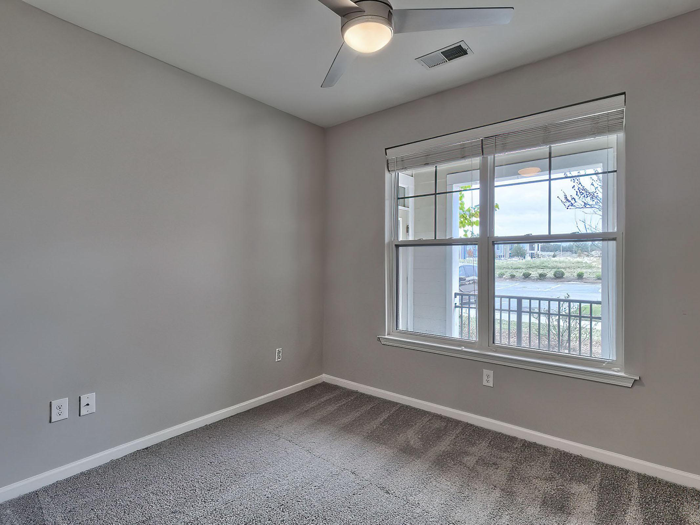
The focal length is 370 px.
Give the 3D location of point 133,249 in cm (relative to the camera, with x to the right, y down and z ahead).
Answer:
(-138, -8, 237)

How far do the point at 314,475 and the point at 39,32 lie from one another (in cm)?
288

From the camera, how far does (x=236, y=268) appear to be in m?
2.98

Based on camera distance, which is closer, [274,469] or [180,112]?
[274,469]

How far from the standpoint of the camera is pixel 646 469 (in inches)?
84.9

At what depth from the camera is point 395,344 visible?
3266 millimetres

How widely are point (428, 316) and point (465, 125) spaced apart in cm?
156

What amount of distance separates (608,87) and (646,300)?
1.30m

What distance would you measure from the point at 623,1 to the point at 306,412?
3297 mm

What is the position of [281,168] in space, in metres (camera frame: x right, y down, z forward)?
(-0.62, -0.85, 3.35)

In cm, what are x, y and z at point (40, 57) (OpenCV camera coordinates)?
(-167, -111, 200)

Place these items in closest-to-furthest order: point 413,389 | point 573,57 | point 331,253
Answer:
point 573,57 → point 413,389 → point 331,253

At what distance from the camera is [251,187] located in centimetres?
309

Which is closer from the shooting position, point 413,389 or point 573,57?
point 573,57

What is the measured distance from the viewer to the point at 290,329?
3.46m

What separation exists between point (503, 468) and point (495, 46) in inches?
101

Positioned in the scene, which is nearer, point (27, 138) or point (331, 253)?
point (27, 138)

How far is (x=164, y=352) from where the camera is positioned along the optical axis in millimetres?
2531

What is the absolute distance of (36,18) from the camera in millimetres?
1986

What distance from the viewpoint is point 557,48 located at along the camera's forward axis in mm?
2372

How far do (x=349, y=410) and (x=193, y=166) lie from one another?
2248 mm

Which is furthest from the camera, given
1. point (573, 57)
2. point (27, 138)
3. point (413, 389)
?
point (413, 389)

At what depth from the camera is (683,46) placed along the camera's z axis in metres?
2.08
